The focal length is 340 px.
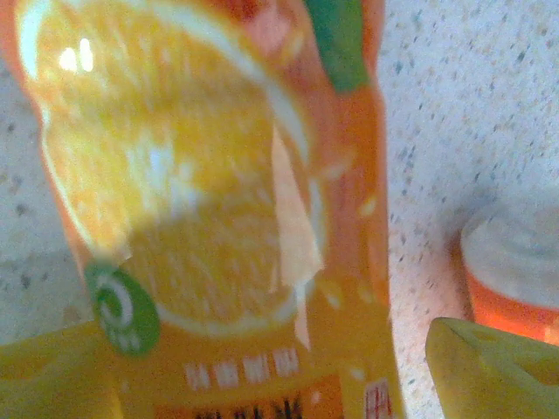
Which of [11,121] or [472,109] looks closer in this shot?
[11,121]

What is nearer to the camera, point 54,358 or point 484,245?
point 54,358

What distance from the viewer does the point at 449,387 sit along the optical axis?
0.081m

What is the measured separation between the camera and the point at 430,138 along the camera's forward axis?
13.0 centimetres

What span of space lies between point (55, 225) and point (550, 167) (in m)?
0.207

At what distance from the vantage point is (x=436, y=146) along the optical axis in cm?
13.2

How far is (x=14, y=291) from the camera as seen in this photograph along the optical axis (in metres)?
0.081

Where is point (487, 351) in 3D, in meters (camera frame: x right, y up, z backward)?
(0.043, -0.029, -0.069)

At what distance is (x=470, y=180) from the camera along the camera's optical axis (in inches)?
5.59

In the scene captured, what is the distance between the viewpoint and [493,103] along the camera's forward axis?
5.63 inches

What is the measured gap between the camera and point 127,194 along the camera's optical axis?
0.060 m

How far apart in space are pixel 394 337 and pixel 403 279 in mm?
23

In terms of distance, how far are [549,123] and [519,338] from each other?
0.134 m

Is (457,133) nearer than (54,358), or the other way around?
(54,358)

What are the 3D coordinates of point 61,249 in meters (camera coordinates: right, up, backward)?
(-0.054, -0.010, -0.084)

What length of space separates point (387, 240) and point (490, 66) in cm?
8.6

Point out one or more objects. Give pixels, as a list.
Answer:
- small orange-labelled bottle (219,201)

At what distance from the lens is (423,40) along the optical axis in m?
0.124
